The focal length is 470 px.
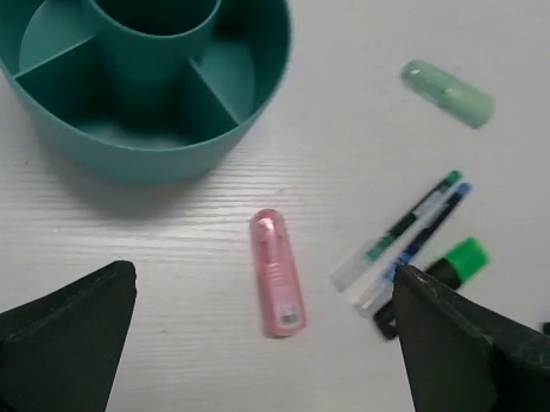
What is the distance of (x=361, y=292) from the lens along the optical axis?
1.105 ft

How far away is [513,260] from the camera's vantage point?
0.385m

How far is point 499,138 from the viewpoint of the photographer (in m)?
0.406

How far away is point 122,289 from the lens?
0.141m

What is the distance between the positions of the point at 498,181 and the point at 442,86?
94 mm

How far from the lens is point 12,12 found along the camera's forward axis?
9.63 inches

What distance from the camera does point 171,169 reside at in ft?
0.832

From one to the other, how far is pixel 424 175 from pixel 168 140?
202 millimetres

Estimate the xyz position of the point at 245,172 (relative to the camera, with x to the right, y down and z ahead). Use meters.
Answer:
(-0.021, -0.023, 0.328)

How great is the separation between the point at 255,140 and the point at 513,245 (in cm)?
23.5

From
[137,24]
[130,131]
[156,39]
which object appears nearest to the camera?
[156,39]

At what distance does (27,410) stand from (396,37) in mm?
384

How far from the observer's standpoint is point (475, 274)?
371 millimetres

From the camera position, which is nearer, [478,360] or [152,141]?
[478,360]

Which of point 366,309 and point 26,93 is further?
point 366,309

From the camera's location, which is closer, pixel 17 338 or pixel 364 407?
pixel 17 338

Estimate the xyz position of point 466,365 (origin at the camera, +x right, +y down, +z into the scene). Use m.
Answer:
(0.037, 0.031, 0.089)

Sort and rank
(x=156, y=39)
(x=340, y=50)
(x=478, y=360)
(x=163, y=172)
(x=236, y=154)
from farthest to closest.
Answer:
(x=340, y=50) > (x=236, y=154) > (x=163, y=172) > (x=156, y=39) > (x=478, y=360)

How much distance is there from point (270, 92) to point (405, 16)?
0.683 ft

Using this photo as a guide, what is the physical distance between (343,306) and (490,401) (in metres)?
0.255

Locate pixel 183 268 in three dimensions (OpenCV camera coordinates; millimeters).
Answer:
(-59, 41, 302)

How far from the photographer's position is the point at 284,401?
0.305 metres

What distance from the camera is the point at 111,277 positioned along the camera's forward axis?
0.132m
